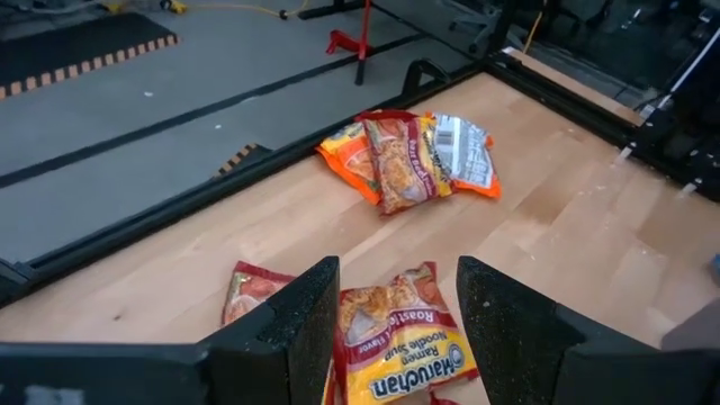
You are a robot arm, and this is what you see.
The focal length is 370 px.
[request] Is the packet located at x=413, y=179 leftwards compared to the claw? Answer in JSON.
[reply] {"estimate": false}
[request] how far till the fingertips are even with the packet located at x=413, y=179
(Unit: meters) Answer in JSON.
[reply] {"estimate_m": 0.330}
